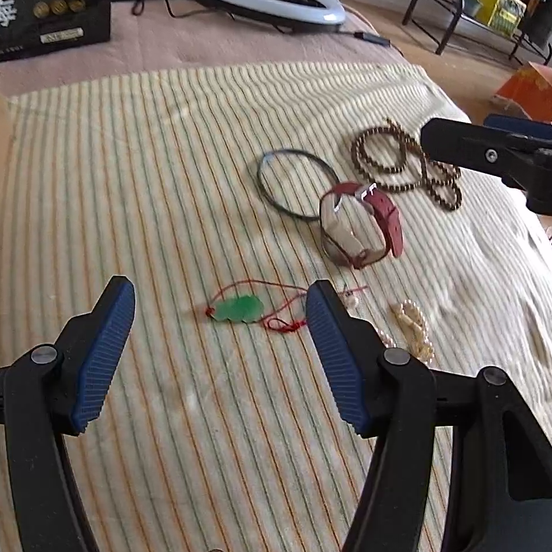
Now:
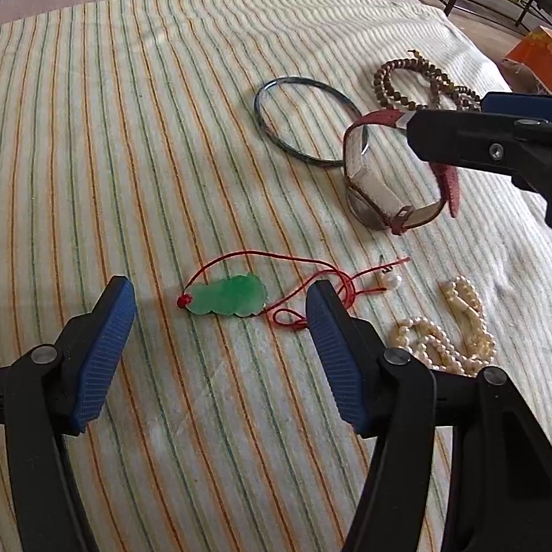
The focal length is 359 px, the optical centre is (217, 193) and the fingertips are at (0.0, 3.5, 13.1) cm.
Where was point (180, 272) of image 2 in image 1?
[206, 293]
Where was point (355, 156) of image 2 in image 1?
[329, 212]
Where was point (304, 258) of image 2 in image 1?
[289, 285]
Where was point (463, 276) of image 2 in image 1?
[411, 300]
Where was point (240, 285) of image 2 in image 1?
[246, 301]
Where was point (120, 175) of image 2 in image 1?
[162, 225]
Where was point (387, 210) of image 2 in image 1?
[350, 252]
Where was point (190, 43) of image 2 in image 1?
[207, 117]
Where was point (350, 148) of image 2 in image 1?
[325, 207]
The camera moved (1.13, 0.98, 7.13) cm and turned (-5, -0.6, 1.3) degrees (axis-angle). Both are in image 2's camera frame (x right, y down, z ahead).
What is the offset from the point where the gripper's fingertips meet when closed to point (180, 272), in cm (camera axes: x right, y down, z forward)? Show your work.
Same point in image 1: (206, 293)
Lens distortion: small
With the camera's turn undone = (206, 293) rotated by (5, 0.6, -1.3) degrees = (212, 260)
Disparity in x = 212 - 180 = 32 px
Pixels from centre = 212 - 217 = -5 px
Depth = (focal length × move right - pixels from centre × move ahead) / disparity = (359 × 1.13 - (-5) × 7.13) / 32 = (405.67 - (-35.65)) / 32 = 441.32 / 32 = 13.8 cm
Right of the camera = (x - centre x) × depth / focal length = (180 - 217) × 13.8 / 359 = -1.4 cm
Down from the camera = (y - centre y) × depth / focal length = (272 - 193) × 13.8 / 359 = 3.0 cm
Offset = (right, down, depth) - fingertips = (-1.4, 3.0, 13.8) - (0.0, 3.5, 13.1) = (-1.4, -0.5, 0.7) cm
If I closed now, would that point be between the fingertips? maybe
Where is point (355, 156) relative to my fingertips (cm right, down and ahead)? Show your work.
Same point in image 1: (329, 212)
Lens distortion: too large to triangulate
Depth by eye ≈ 17.2 cm
Right of the camera ≈ 7.0 cm
Down from the camera ≈ -1.9 cm
Offset = (right, down, depth) - fingertips = (7.0, -1.9, 17.2) - (0.0, 3.5, 13.1) = (7.0, -5.4, 4.1) cm
If I closed now, would that point be between the fingertips? no
